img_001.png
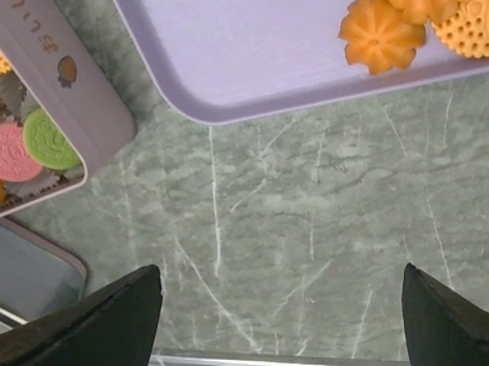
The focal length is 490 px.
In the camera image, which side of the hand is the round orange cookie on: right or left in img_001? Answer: right
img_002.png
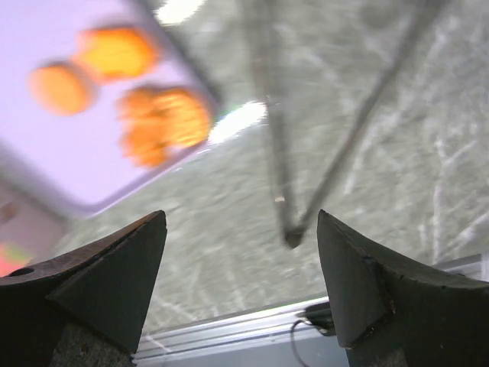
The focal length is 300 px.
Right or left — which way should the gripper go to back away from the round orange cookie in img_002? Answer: right
